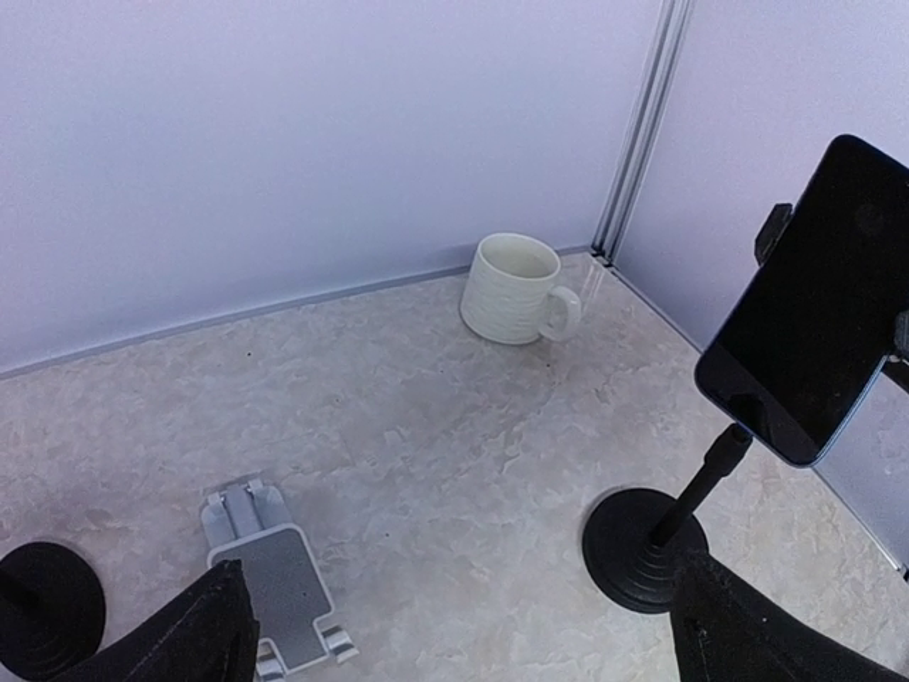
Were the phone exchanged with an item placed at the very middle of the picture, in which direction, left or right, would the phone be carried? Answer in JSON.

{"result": "left"}

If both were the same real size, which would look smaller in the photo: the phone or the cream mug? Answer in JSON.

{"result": "the cream mug"}

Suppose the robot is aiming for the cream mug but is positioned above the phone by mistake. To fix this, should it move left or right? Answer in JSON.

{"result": "left"}

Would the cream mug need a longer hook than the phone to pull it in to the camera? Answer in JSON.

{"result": "yes"}

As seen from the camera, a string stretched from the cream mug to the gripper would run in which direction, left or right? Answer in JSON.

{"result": "left"}

